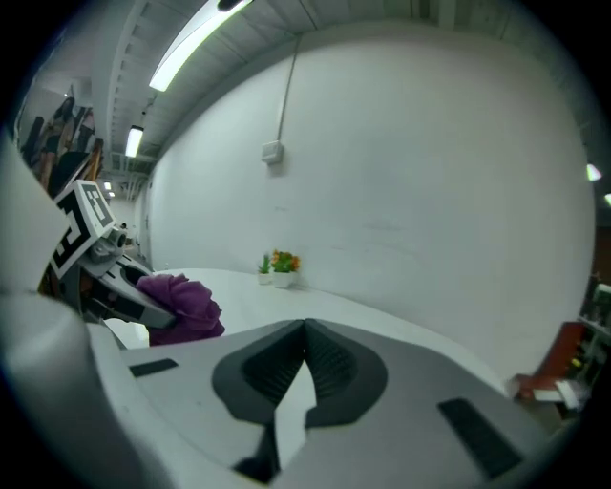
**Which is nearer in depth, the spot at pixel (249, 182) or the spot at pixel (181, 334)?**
the spot at pixel (181, 334)

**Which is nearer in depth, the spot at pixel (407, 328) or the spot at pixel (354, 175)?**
the spot at pixel (407, 328)

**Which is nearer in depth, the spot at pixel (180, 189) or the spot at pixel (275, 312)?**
the spot at pixel (275, 312)

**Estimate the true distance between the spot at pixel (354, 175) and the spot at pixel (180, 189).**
161.1 centimeters

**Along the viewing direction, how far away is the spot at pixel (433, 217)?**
37.7 centimeters

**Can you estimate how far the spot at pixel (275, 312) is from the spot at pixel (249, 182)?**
64.2 centimeters

